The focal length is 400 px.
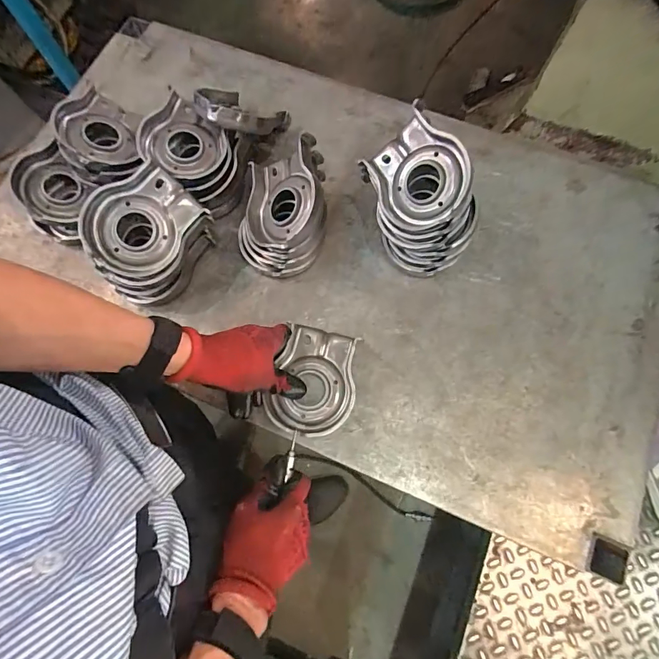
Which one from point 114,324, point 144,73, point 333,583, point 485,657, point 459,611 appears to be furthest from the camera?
point 333,583

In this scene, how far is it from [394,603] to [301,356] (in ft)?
3.00

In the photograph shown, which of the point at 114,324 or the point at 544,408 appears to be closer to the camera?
the point at 114,324

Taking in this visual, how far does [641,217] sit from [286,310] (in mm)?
482

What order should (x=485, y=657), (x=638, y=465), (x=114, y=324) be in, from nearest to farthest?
(x=114, y=324) → (x=638, y=465) → (x=485, y=657)

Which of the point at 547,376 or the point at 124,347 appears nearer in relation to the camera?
the point at 124,347

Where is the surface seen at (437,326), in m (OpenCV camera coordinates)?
(0.134, -0.004, 0.500)

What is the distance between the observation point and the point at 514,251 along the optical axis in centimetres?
53.3

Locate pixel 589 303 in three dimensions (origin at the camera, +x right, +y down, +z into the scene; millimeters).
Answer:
(328, -33, 506)

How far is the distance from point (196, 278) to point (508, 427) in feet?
1.40

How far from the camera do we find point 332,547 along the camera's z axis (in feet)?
3.61

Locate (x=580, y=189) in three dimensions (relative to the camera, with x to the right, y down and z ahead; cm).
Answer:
(34.1, -19.0, 54.3)

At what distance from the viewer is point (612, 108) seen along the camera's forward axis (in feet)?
1.79

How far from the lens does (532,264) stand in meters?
0.53

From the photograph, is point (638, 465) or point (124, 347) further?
point (638, 465)

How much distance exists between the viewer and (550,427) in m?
0.47

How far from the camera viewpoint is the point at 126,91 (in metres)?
0.68

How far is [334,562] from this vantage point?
109.1cm

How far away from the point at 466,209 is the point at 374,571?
1.00 metres

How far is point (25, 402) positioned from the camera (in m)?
0.27

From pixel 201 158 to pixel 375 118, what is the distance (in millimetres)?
265

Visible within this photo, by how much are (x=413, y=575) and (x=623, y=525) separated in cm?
77.6

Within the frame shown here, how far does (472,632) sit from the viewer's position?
2.578 feet
